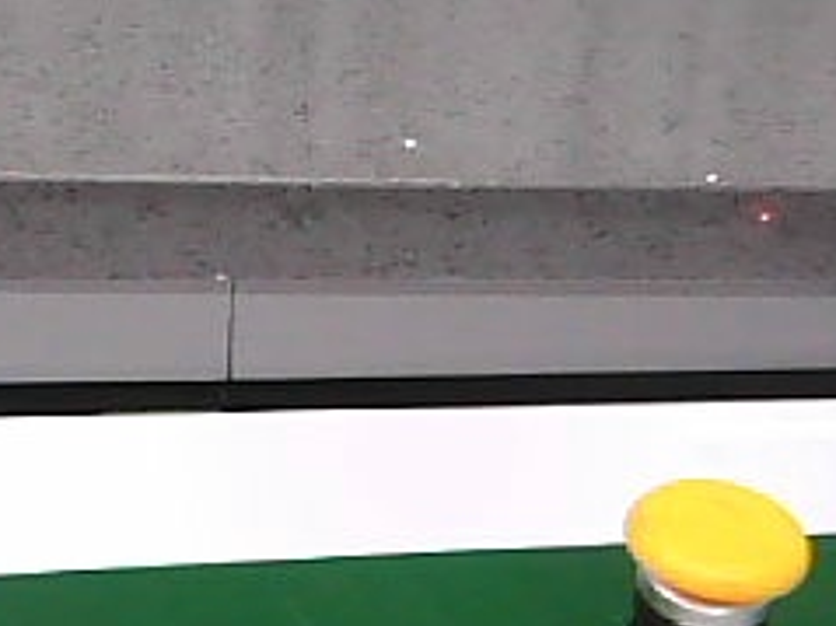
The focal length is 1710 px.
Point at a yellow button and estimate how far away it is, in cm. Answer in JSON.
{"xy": [722, 543], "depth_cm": 36.2}
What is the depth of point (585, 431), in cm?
64.7
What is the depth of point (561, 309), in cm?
64.6
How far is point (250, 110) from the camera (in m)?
0.63
